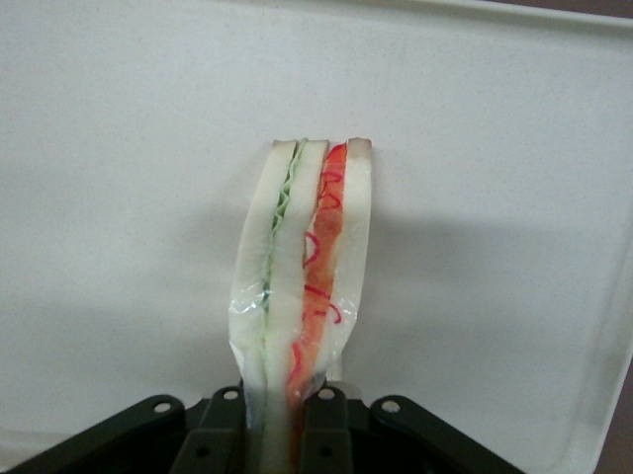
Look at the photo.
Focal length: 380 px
Say the depth of the tray located at <120, 197>.
19cm
Report the depth value at the spot at <393, 145>.
19cm
Which has the lower depth value, the spot at <304, 30> or the spot at <571, 314>?
the spot at <304, 30>
